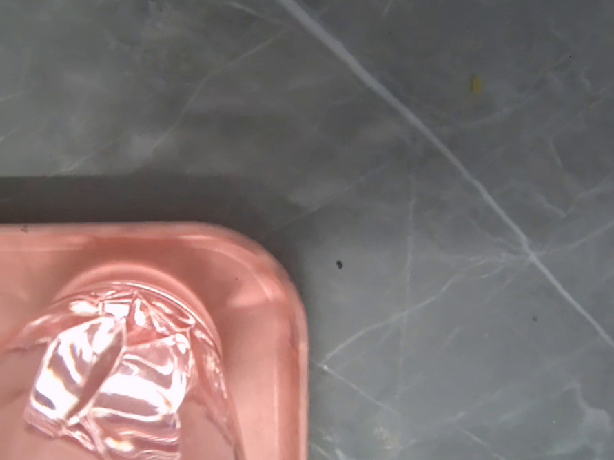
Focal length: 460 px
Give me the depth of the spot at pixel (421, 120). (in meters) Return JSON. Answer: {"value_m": 0.149}
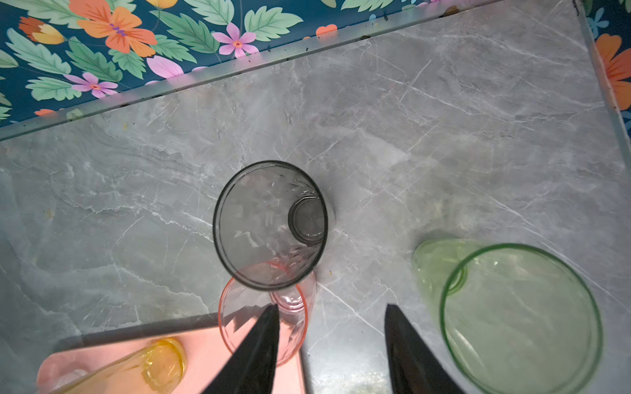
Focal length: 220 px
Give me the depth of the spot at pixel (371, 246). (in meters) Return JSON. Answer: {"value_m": 0.278}
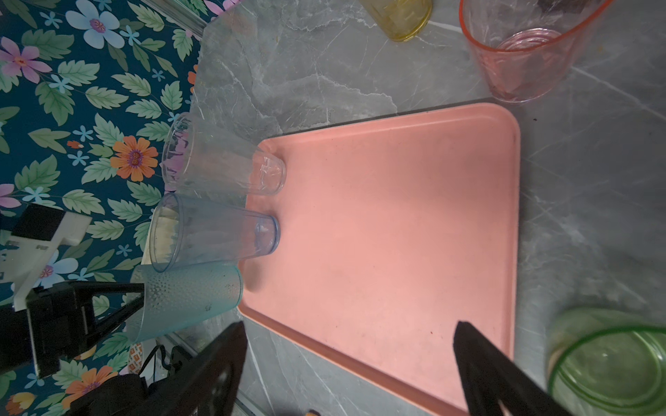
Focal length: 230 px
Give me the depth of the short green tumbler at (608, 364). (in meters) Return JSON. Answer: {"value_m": 0.164}
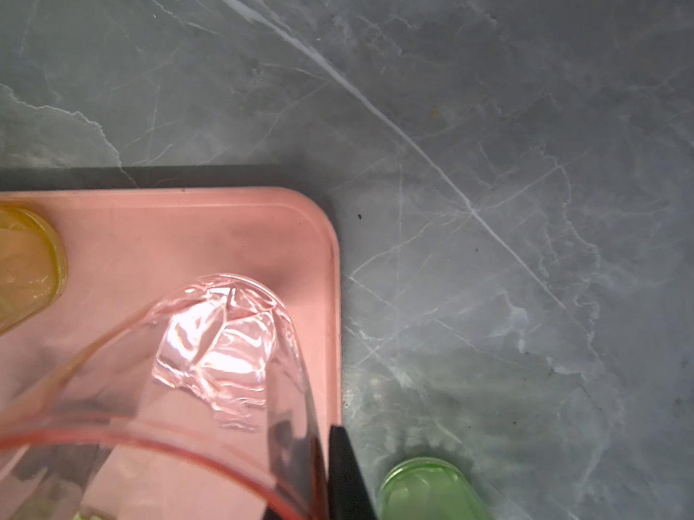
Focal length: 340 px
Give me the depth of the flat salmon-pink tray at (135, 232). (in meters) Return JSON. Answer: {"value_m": 0.181}
